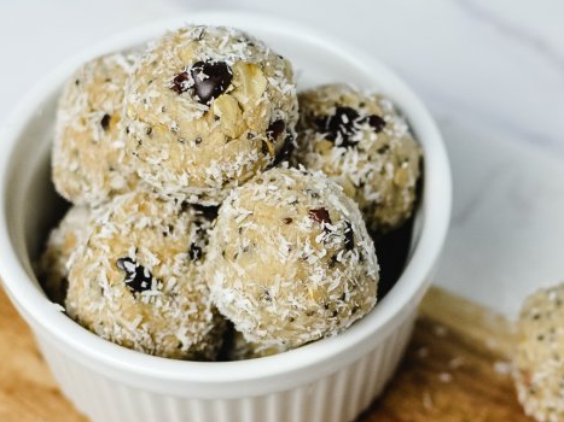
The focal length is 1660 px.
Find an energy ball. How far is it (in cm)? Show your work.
Position in the image: (291, 259)
Endpoints: (274, 168), (306, 341)
Size in the image = √((306 - 274)² + (341 - 168)²) = 176 px
True size ≈ 3.4 cm
Depth = focal length × true size / size in the image = 1660 × 3.4 / 176 = 32.1 cm
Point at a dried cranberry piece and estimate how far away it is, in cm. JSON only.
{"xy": [210, 80], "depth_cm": 32.3}
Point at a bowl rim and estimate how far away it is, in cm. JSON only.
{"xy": [216, 369], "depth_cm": 33.4}
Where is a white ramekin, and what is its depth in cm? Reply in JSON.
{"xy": [209, 388], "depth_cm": 33.7}
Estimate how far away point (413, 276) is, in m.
0.344
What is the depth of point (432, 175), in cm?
35.7
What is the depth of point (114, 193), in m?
0.348
